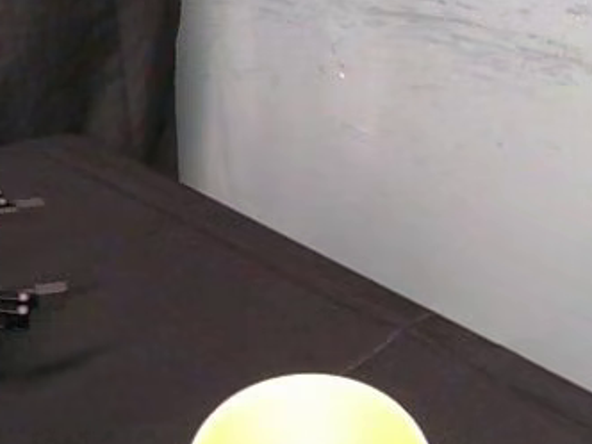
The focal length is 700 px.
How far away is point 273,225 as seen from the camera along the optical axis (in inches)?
44.57

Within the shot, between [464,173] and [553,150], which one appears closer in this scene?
[553,150]

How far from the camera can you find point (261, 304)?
57.3cm

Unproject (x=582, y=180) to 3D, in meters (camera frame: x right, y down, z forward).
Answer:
(0.288, -0.040, 0.728)

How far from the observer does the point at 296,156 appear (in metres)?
1.043

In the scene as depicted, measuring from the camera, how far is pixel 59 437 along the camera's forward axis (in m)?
0.428

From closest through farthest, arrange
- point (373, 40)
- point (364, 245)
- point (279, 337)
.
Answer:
point (279, 337) → point (373, 40) → point (364, 245)

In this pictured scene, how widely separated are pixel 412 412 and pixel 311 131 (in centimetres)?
60.1

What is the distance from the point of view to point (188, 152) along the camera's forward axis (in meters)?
1.256

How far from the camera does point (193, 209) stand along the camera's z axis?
72.3 cm

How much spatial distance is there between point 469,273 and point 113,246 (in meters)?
0.440

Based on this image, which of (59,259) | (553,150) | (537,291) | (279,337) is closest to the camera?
(279,337)

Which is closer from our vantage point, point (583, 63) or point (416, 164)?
point (583, 63)

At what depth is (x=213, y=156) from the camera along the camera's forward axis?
1202 millimetres

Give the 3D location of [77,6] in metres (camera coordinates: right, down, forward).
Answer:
(-0.270, -0.264, 0.884)

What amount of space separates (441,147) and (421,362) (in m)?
0.392

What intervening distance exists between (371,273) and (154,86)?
16.11 inches

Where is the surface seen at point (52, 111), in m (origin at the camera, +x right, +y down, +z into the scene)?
(-0.315, -0.142, 0.911)

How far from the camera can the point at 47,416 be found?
0.446m

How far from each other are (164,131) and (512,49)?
0.545 m

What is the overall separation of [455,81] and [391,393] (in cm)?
44.1

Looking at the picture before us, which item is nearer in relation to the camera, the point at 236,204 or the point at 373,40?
the point at 373,40

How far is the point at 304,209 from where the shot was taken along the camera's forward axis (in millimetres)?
1064
